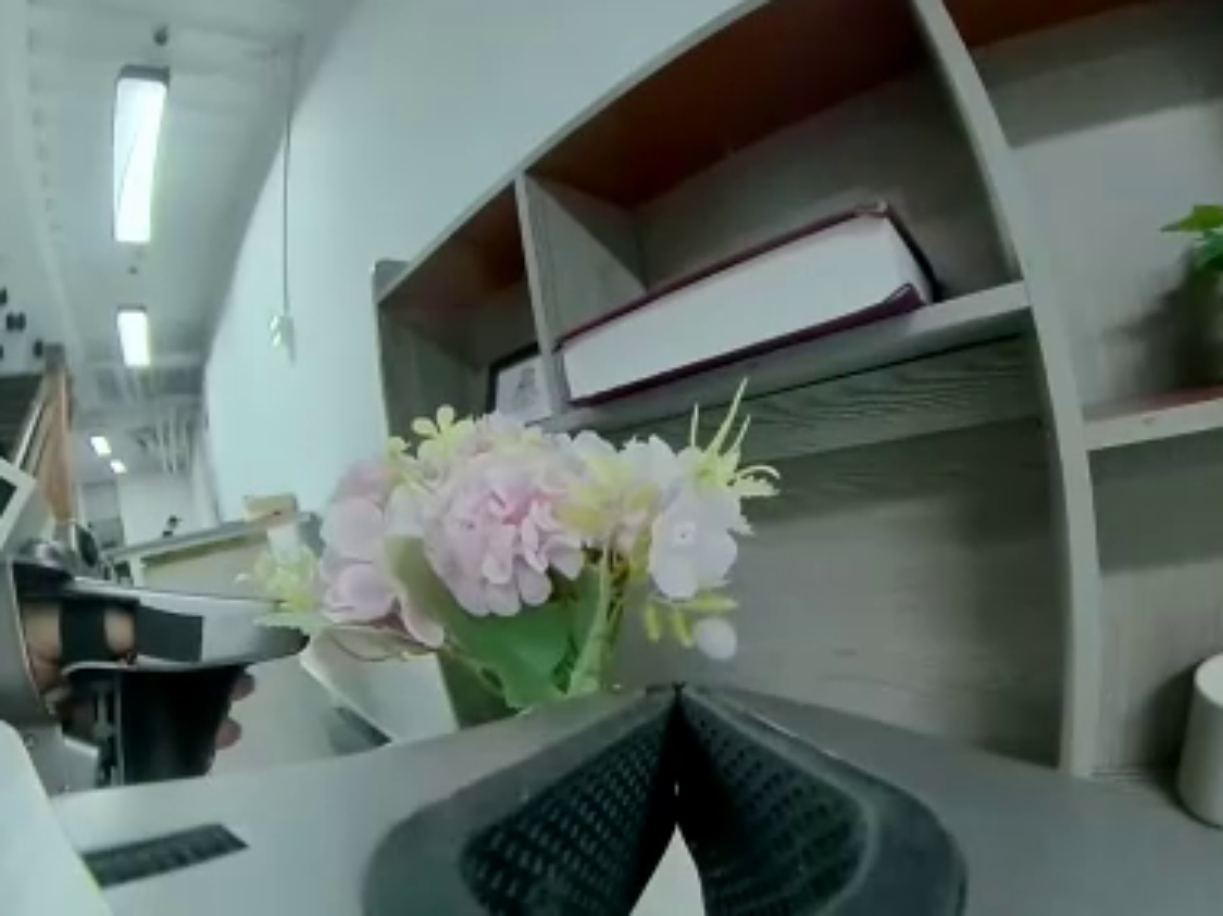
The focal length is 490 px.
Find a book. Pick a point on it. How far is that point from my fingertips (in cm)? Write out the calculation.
Where the fingertips would meet: pixel (654, 686), depth ≈ 10.7 cm
Book: pixel (839, 272), depth ≈ 20.8 cm
Forward = object depth − fingertip depth = 20.8 − 10.7 = 10.1 cm
Right of the fingertips ≈ 7.6 cm
Down from the fingertips ≈ -13.5 cm
Total distance = √(forward² + right² + down²) = √(10.1² + 7.6² + (-13.5)²) = 18.5 cm
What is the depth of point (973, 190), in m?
0.294
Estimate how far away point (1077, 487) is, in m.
0.180
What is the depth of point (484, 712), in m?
0.561
